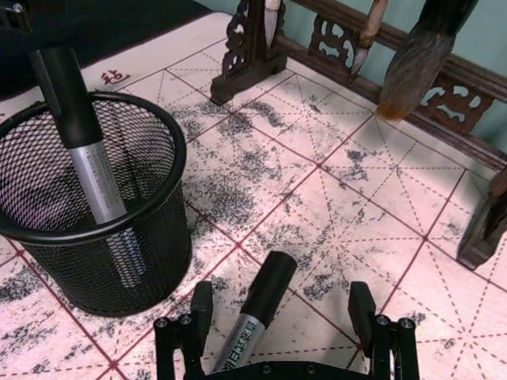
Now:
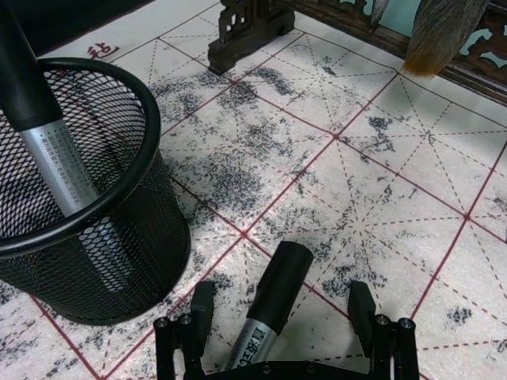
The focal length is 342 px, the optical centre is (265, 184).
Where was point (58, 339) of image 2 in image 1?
[74, 328]
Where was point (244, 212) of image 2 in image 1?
[239, 226]
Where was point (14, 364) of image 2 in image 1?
[35, 348]
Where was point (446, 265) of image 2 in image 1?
[406, 277]
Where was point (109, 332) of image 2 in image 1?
[120, 324]
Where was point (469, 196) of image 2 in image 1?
[428, 221]
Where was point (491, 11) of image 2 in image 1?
[443, 75]
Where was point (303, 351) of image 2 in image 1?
[285, 343]
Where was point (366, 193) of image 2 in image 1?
[342, 215]
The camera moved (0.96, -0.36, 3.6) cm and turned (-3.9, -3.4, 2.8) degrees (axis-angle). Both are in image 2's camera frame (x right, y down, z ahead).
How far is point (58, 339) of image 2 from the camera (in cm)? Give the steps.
In image 1: (74, 328)
Lens distortion: small
Without the rotation = (74, 328) rotated by (3.9, 3.4, -2.8) degrees = (111, 306)
Parallax in x = 111 - 58 = 53 px
Pixels from centre = 111 - 265 = -154 px
Depth = (focal length × move right - pixels from centre × move ahead) / parallax = (342 × 0.96 - (-154) × 3.6) / 53 = (328.32 - (-554.4)) / 53 = 882.72 / 53 = 16.7 cm
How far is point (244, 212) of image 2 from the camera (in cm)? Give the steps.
In image 1: (239, 226)
Lens distortion: small
Without the rotation = (239, 226) rotated by (3.9, 3.4, -2.8) degrees = (261, 203)
Parallax in x = 261 - 244 = 17 px
Pixels from centre = 261 - 265 = -4 px
Depth = (focal length × move right - pixels from centre × move ahead) / parallax = (342 × 0.96 - (-4) × 3.6) / 17 = (328.32 - (-14.4)) / 17 = 342.72 / 17 = 20.2 cm
